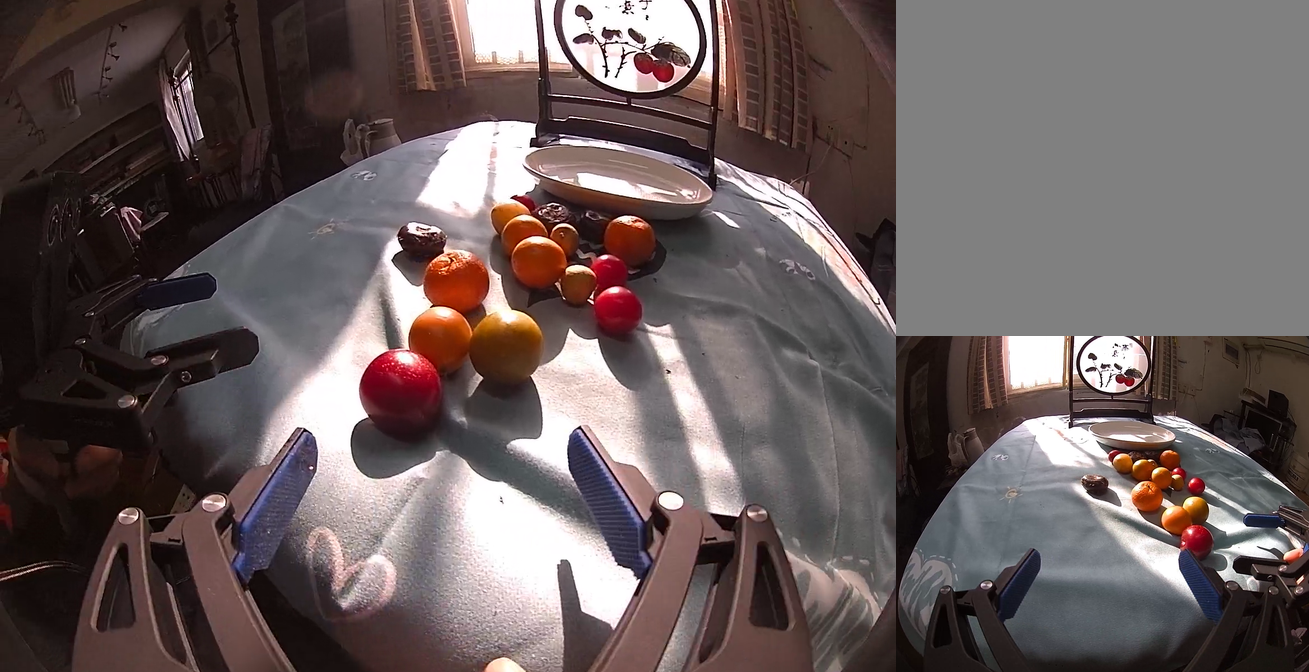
Please identify which of the spot at pixel column 1205, row 441 and the spot at pixel column 1053, row 414 is nearest the camera.
spot at pixel column 1205, row 441
What's the depth of the white plate at column 1132, row 435 in this frame in centimeters?
51.0
Straight-line distance, the white plate at column 1132, row 435 to the spot at pixel column 1128, row 600 in centimeters?
49.2
